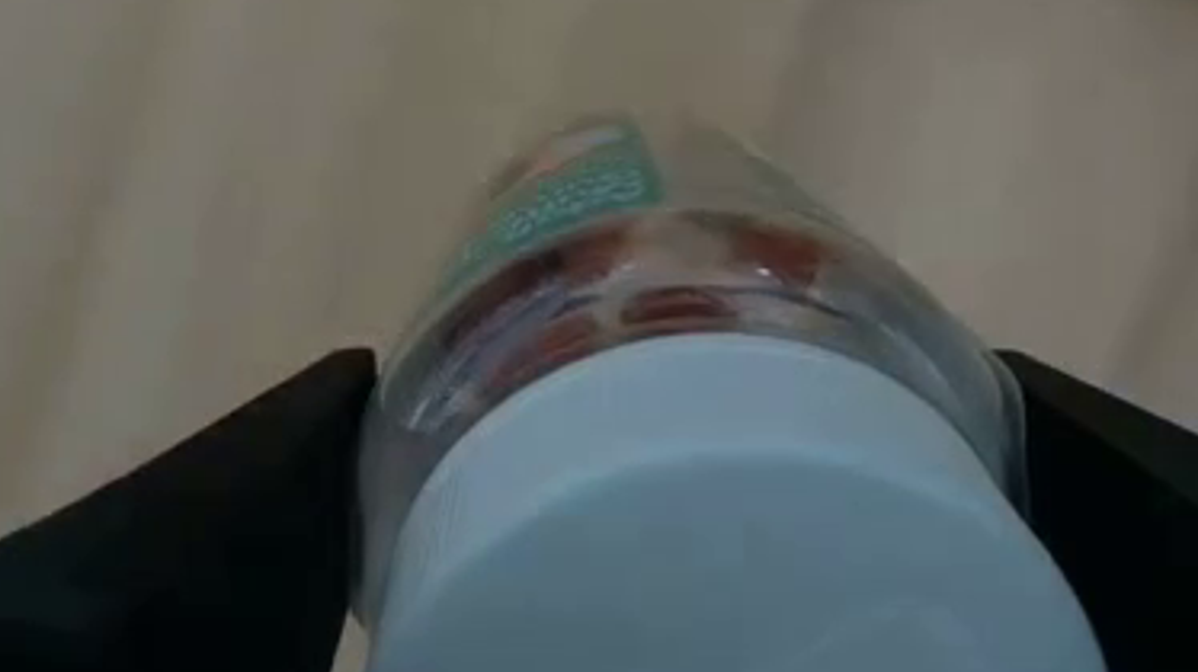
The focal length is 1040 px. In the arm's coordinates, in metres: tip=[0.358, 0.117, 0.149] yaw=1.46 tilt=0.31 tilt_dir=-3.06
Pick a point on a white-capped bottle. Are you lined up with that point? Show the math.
White-capped bottle: at (719, 481)
Spot straight below the gripper: (693, 410)
Offset right in the image: about 0.000 m
Offset up in the image: about 0.007 m, after correcting for the viewing angle (in raw pixels, the point is below the landing spot)
Image right, in the arm's axes = (cos(yaw), sin(yaw)) = (cos(1.46), sin(1.46)) = (0.111, 0.994)
Image up, in the arm's axes = (-sin(yaw), cos(yaw)) = (-0.994, 0.111)
Move = offset right * image right + offset up * image up = 0.000 * (0.111, 0.994) + 0.007 * (-0.994, 0.111) = (-0.007, 0.001) m
Goal = tip + move = (0.358, 0.117) + (-0.007, 0.001) = (0.351, 0.118) m
Length of the move = sqrt((-0.007)^2 + 0.001^2) = 0.007 m
Lined up (within 0.02 m)? 0.007 < 0.02, so yes
